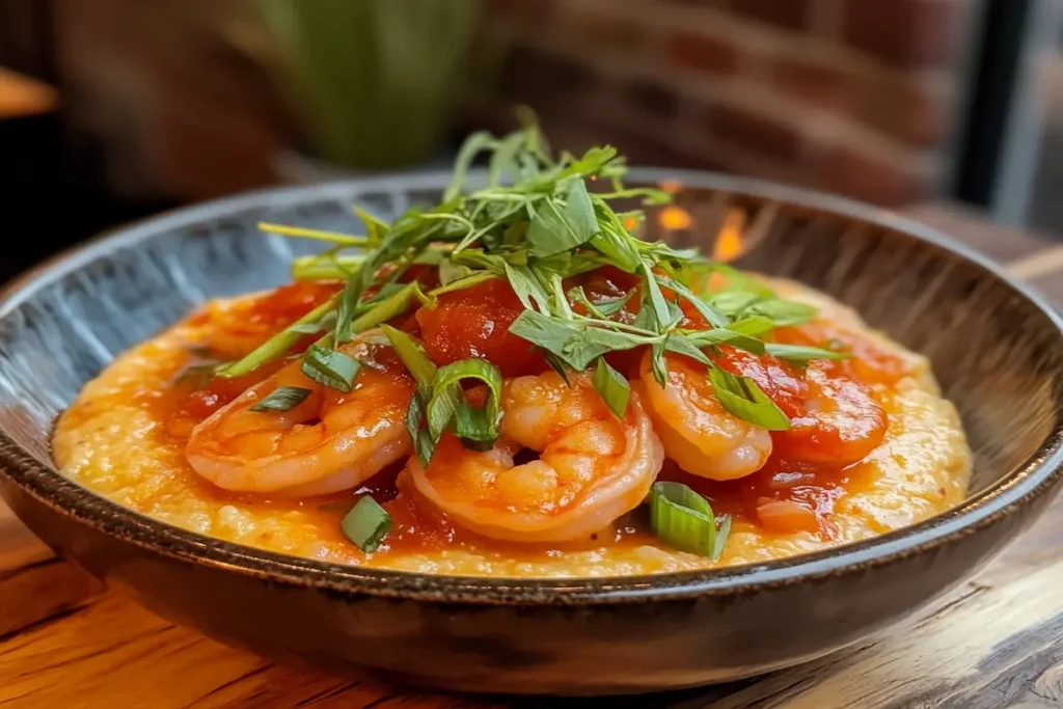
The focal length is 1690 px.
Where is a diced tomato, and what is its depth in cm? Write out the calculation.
Location: (479, 328)
Opposite edges: (417, 310), (541, 355)
Span in the image = sqrt((541 - 417)^2 + (355 - 310)^2) = 132 px
Actual span: about 2.6 cm
Distance = focal length * actual span / span in the image = 1690 * 2.6 / 132 = 33.3 cm
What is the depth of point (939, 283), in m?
0.418
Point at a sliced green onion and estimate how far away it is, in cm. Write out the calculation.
Location: (276, 343)
Opposite edges: (225, 378), (338, 301)
Span in the image = sqrt((338 - 225)^2 + (378 - 301)^2) = 137 px
Actual span: about 2.9 cm
Distance = focal length * actual span / span in the image = 1690 * 2.9 / 137 = 35.8 cm
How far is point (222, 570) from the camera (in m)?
0.280
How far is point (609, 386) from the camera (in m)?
0.323
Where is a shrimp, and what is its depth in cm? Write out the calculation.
Location: (562, 470)
Opposite edges: (421, 495), (657, 438)
Span in the image = sqrt((657 - 421)^2 + (495 - 438)^2) = 243 px
Actual span: about 4.5 cm
Distance = focal length * actual span / span in the image = 1690 * 4.5 / 243 = 31.3 cm
